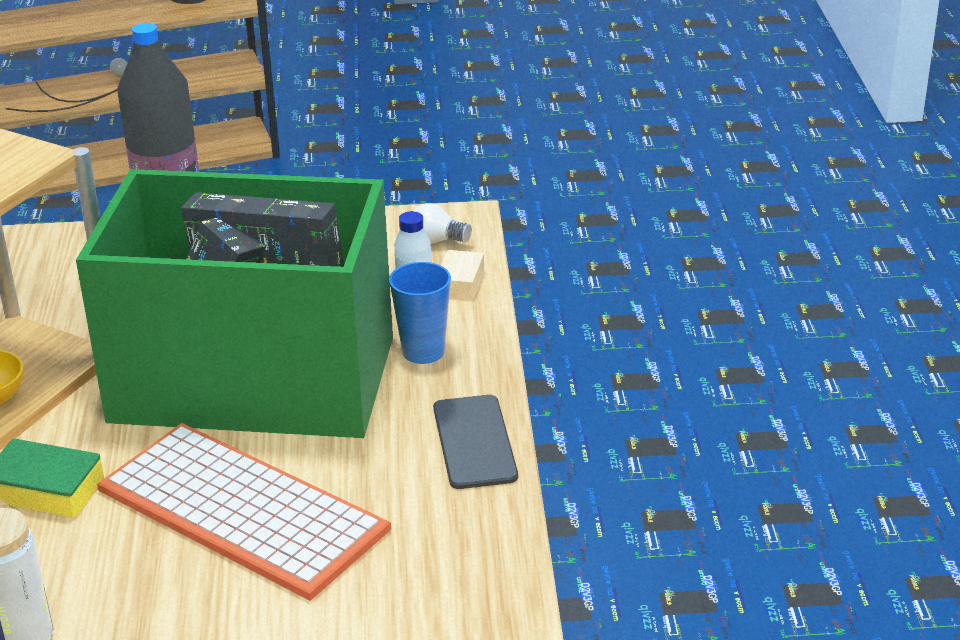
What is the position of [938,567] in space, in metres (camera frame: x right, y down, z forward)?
(0.703, 0.380, 2.585)

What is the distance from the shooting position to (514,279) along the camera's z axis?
3287 millimetres

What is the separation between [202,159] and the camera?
368.5 centimetres

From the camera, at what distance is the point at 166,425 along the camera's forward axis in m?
1.916

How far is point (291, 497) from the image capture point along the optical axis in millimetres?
1782

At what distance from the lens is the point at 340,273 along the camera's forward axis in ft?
5.809

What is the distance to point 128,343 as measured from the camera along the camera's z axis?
185.6 cm

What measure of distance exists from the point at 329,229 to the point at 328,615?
1.395 feet

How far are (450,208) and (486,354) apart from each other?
1.155ft

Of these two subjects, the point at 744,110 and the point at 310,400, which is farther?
the point at 744,110

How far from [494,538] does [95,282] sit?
1.673 feet

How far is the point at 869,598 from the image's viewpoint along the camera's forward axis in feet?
8.306

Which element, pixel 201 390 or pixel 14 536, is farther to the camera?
pixel 201 390

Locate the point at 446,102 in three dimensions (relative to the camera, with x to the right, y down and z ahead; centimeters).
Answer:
(-7.8, -50.7, 392.6)

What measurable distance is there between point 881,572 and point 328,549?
1167 mm

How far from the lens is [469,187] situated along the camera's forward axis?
141.42 inches

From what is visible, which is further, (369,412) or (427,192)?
(427,192)
